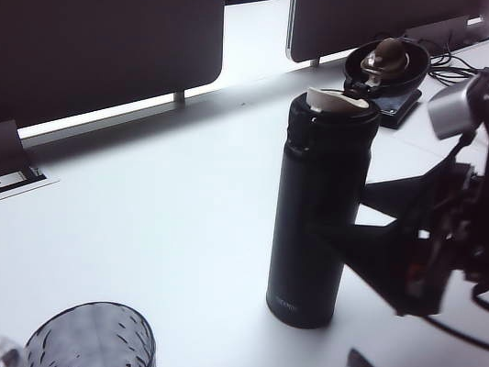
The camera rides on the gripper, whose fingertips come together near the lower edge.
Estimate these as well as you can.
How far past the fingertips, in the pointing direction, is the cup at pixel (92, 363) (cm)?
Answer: 14.1 centimeters forward.
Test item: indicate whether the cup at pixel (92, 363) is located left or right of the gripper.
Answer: That's left.
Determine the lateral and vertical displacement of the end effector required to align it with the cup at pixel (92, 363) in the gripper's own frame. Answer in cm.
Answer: It's 8.6 centimeters left and 17.2 centimeters down in the gripper's frame.
